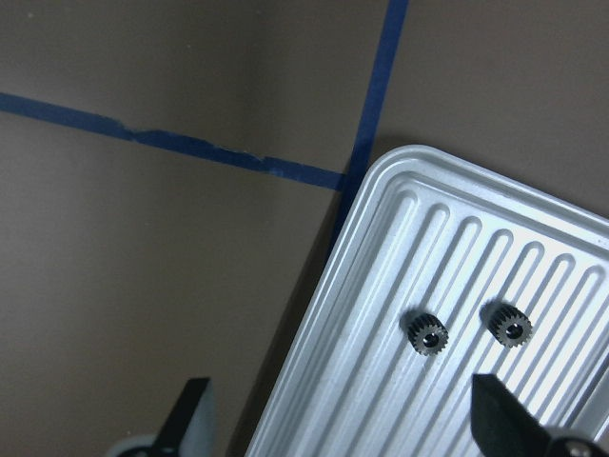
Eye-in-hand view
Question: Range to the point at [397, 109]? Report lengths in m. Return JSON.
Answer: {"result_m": 0.235}

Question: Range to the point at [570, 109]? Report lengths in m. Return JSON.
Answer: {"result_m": 0.235}

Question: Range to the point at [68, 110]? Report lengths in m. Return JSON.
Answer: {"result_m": 0.238}

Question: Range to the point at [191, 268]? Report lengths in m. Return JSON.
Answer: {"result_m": 0.258}

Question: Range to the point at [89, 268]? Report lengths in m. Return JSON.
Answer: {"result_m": 0.259}

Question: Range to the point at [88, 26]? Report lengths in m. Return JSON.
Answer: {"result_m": 0.228}

